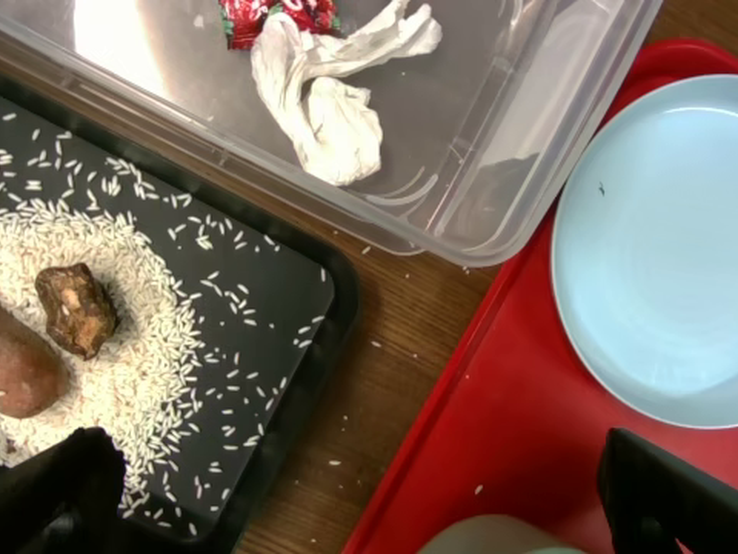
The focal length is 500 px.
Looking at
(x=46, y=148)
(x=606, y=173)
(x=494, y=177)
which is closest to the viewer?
(x=494, y=177)

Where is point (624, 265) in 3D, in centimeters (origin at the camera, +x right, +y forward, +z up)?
(14.0, 27.4, 0.6)

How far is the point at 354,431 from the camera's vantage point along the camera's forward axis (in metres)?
0.267

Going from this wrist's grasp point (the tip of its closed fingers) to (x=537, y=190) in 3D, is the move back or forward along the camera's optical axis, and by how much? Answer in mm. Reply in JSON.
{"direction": "forward", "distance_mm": 69}

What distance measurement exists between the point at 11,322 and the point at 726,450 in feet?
1.273

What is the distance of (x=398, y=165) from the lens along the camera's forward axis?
25.8cm

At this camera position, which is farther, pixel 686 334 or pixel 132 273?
pixel 686 334

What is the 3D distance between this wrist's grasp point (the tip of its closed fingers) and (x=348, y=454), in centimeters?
18.3

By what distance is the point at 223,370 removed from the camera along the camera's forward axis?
0.837 feet

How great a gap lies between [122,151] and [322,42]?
0.365ft

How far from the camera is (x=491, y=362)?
0.890ft

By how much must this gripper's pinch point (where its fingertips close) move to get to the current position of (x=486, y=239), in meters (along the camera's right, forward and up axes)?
(0.042, 0.075, 0.047)

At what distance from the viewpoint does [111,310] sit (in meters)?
0.233

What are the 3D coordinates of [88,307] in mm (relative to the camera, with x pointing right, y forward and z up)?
(-127, 223, -14)

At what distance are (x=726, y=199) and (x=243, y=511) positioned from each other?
12.34 inches

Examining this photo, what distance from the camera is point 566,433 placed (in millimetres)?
279

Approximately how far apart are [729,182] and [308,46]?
24.1cm

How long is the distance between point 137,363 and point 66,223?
77mm

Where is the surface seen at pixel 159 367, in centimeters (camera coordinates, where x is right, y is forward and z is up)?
(-10.6, 25.0, -4.6)

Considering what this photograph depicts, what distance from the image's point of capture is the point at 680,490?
0.236ft

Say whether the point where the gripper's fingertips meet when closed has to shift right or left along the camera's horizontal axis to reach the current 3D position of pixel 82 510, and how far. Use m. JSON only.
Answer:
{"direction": "left", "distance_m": 0.046}

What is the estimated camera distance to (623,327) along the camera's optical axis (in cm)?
27.6

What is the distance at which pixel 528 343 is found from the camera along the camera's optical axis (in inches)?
10.75

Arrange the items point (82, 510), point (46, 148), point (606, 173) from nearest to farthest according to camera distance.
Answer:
point (82, 510)
point (46, 148)
point (606, 173)

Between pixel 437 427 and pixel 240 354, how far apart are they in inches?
4.39

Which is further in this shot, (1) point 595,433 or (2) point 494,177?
(1) point 595,433
